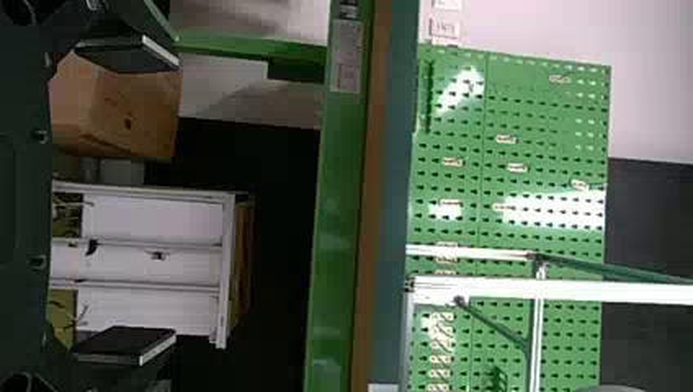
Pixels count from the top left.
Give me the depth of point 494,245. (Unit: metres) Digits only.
1.272
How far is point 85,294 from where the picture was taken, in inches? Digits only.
31.5
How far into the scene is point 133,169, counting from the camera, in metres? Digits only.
1.123
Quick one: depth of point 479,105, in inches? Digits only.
50.6
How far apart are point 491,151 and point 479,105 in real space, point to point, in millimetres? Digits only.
172
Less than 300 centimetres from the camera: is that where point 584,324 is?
Yes.
